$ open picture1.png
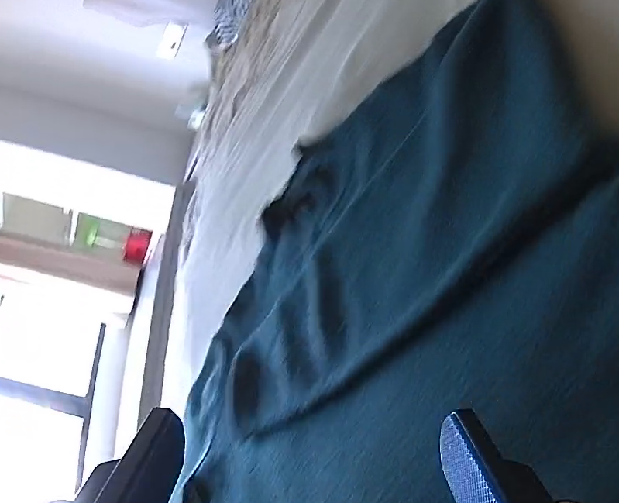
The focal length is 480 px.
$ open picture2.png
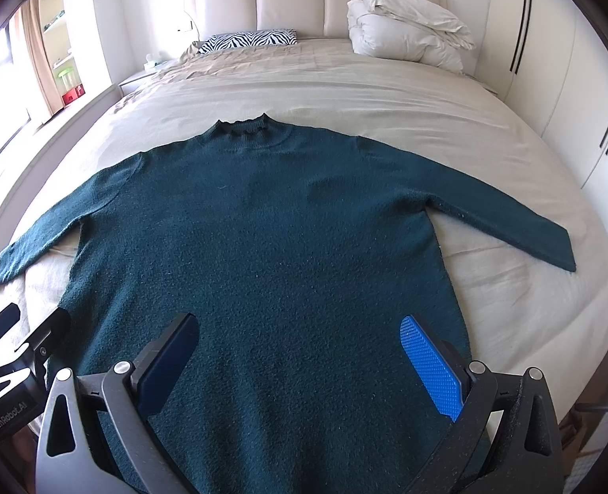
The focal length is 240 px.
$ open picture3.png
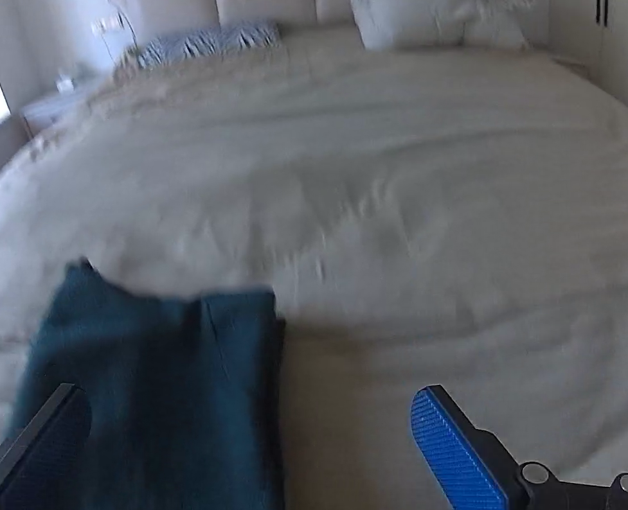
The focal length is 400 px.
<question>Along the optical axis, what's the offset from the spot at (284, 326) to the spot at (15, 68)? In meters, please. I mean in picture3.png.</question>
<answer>by 1.21 m</answer>
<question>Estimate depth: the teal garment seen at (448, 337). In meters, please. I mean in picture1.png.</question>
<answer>The teal garment seen at (448, 337) sits about 0.25 m away.</answer>
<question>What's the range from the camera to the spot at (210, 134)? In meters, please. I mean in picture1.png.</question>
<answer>1.46 m from the camera.</answer>
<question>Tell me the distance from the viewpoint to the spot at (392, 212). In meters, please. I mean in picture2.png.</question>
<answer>Depth: 0.33 m.</answer>
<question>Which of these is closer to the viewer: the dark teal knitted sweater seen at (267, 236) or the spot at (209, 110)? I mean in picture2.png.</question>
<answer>The dark teal knitted sweater seen at (267, 236), I think.</answer>
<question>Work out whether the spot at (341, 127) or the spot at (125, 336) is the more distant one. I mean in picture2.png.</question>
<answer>the spot at (341, 127)</answer>
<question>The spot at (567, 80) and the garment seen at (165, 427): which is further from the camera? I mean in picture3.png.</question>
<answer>The spot at (567, 80) lies farther out.</answer>
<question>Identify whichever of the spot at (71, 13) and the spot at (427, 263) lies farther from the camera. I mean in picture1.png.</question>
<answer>The spot at (71, 13) is further.</answer>
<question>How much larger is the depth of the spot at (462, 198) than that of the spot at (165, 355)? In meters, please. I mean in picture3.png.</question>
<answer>0.24 m.</answer>
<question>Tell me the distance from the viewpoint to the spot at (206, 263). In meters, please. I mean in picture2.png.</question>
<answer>Approximately 0.29 m.</answer>
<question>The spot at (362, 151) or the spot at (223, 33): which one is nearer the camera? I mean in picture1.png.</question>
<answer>It's the spot at (362, 151).</answer>
